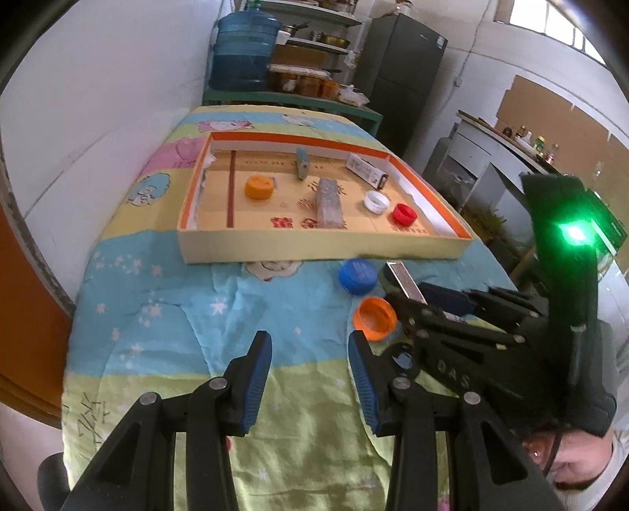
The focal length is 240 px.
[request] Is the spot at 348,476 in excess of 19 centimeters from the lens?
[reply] No
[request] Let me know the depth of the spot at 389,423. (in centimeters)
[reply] Roughly 6.3 centimeters
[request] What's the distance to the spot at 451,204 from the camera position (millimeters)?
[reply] Roughly 1354 millimeters
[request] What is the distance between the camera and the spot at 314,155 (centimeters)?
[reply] Roughly 34.4 centimeters
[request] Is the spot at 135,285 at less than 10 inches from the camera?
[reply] Yes
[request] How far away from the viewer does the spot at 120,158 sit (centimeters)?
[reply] Roughly 18.8 centimeters
